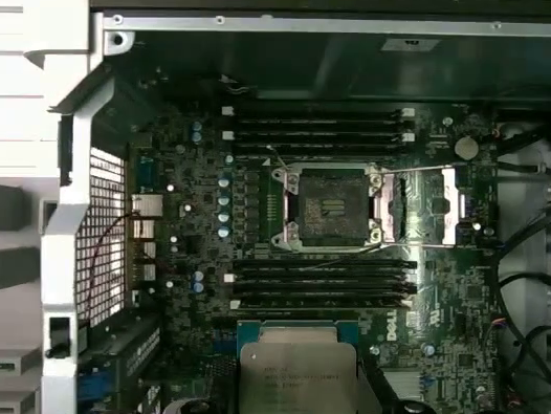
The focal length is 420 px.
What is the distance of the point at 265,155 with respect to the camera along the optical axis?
0.35 m

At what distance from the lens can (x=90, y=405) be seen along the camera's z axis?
22.3 cm

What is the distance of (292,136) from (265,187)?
0.158 feet

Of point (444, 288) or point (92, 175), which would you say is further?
point (444, 288)

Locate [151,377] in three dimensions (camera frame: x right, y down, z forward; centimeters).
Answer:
(-8.6, 11.9, 28.5)

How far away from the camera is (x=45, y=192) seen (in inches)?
14.14

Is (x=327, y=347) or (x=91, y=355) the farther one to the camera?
(x=91, y=355)

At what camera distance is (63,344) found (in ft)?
0.64

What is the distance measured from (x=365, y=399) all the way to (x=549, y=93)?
12.52 inches

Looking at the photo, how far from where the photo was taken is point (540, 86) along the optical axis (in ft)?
1.04

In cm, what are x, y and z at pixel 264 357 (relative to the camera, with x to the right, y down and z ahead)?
(-0.4, 5.5, 14.9)

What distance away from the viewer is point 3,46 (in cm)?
36.8

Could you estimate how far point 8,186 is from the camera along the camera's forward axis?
1.183ft

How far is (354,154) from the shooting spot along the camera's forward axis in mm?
353

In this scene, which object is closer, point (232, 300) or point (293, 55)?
point (293, 55)

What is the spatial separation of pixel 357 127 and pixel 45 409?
291mm

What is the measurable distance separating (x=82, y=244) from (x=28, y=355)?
18.3 cm
